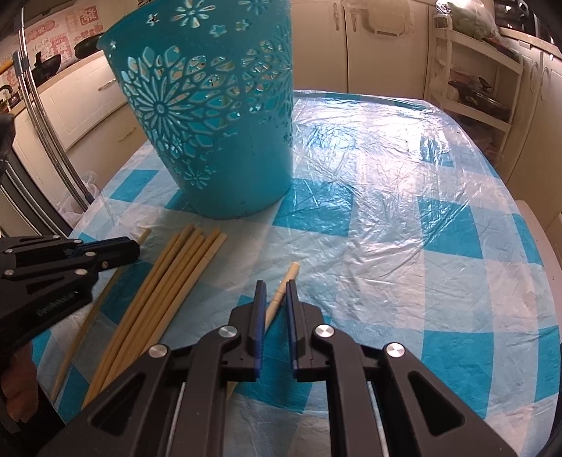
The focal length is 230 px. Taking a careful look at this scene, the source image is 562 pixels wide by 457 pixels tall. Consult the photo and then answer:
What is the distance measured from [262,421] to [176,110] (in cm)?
16.3

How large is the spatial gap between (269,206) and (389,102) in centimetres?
27.4

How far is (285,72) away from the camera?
111mm

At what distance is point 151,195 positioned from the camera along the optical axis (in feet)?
0.686

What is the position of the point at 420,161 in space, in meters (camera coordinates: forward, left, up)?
(0.191, -0.142, 0.068)

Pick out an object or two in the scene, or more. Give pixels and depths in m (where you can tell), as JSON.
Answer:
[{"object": "white shelf rack", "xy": [476, 79]}, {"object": "table", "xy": [406, 215], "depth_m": 0.152}]

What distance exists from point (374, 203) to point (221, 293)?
0.128 metres

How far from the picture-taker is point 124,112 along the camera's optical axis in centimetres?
89.0

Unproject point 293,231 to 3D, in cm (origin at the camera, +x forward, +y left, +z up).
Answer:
(15.7, -0.9, -0.2)

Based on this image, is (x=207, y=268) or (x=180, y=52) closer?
(x=180, y=52)

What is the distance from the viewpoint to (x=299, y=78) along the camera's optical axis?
2.996ft

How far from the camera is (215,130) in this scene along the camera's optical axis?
11.1 cm

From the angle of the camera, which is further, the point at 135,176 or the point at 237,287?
the point at 135,176

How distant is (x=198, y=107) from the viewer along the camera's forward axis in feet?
0.321

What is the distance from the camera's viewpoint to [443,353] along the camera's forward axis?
8.6 centimetres

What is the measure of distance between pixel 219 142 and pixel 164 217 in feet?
0.345

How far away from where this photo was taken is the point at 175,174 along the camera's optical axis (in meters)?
0.145

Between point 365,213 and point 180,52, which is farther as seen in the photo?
point 365,213
